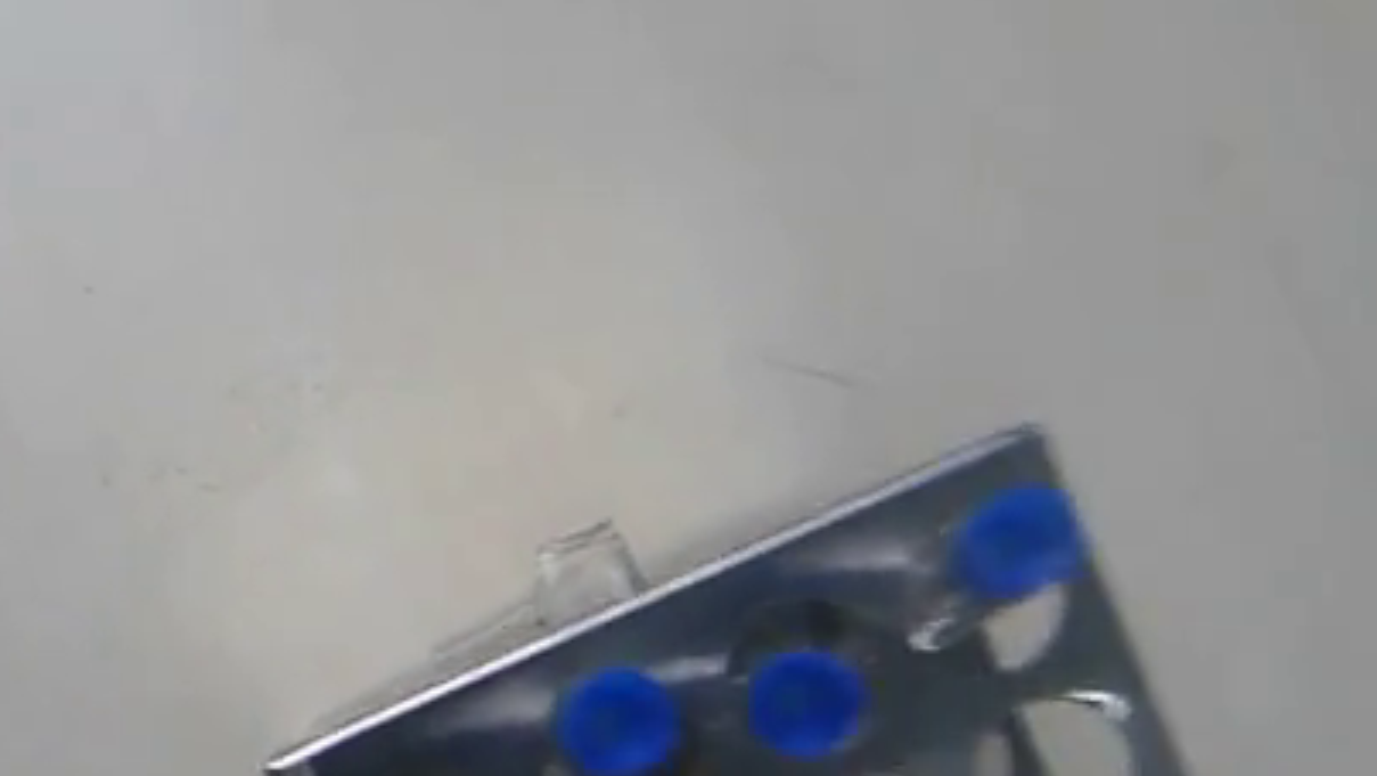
Depth reading at the blue cap at pixel (1019, 545) (centimeters)? Answer in a sentence.
I'd say 18.5 cm.
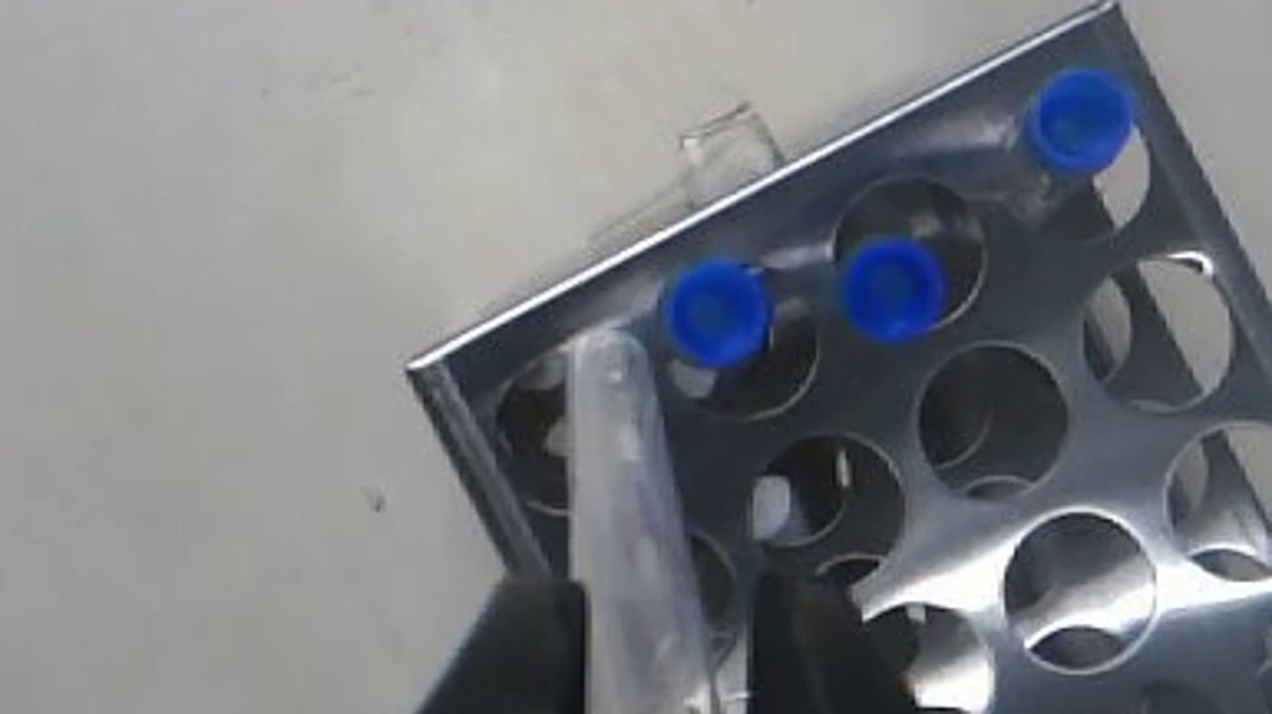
Depth reading at the blue cap at pixel (1075, 127) (centimeters)? Answer in a sentence.
I'd say 19.0 cm.
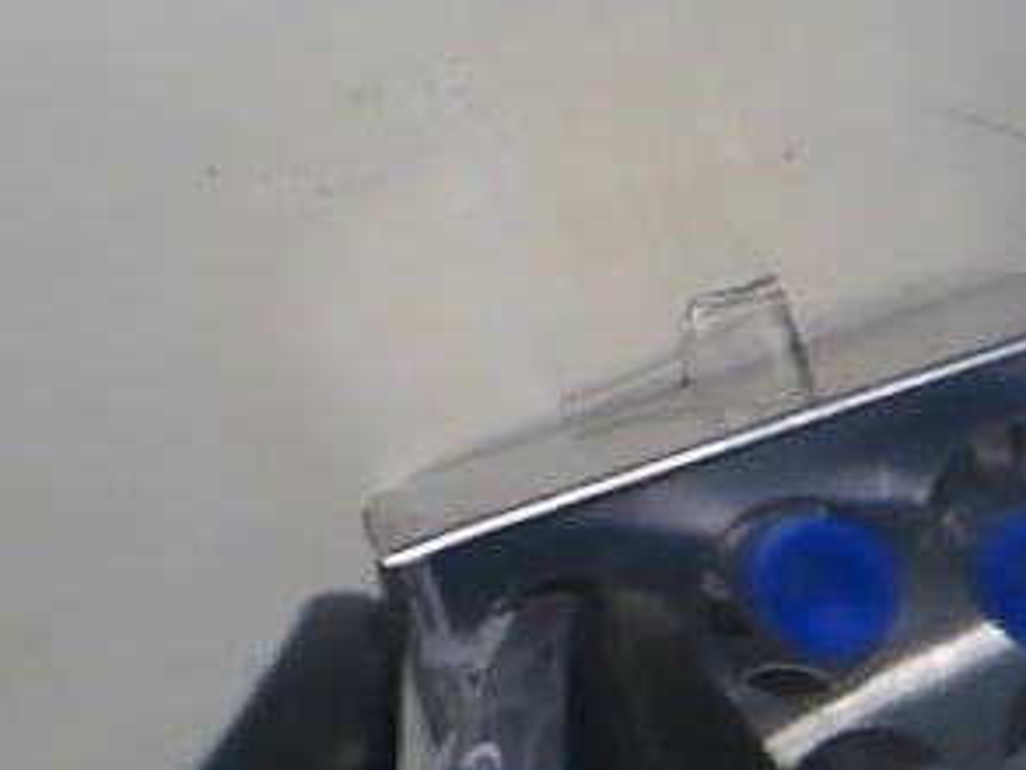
Depth reading at the blue cap at pixel (824, 579) (centimeters)? Answer in a sentence.
I'd say 15.0 cm.
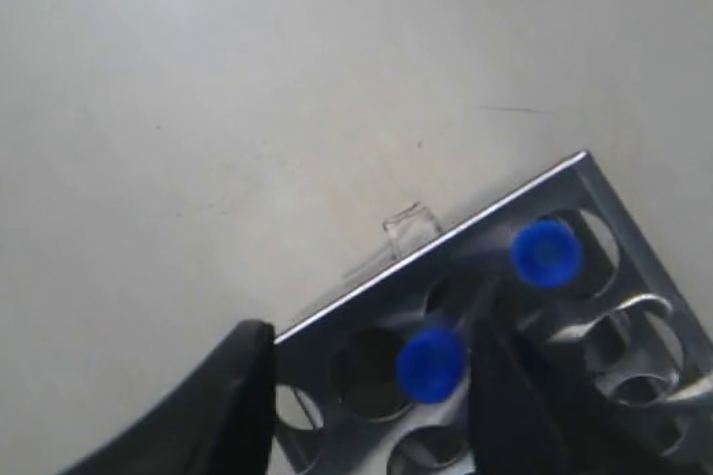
Depth reading at the blue cap at pixel (432, 361) (centimeters)? Answer in a sentence.
I'd say 12.2 cm.
